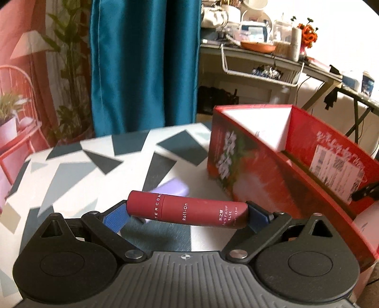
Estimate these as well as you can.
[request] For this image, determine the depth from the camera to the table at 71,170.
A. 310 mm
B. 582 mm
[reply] A. 310 mm
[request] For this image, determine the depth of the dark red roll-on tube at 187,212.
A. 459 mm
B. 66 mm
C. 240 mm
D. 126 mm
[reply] D. 126 mm
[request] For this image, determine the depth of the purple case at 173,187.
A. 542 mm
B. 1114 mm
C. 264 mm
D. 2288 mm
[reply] C. 264 mm
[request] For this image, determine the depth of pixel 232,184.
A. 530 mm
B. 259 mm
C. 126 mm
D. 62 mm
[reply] B. 259 mm
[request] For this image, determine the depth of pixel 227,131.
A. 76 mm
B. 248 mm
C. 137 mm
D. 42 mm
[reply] B. 248 mm
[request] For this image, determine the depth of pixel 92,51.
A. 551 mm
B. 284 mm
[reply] B. 284 mm
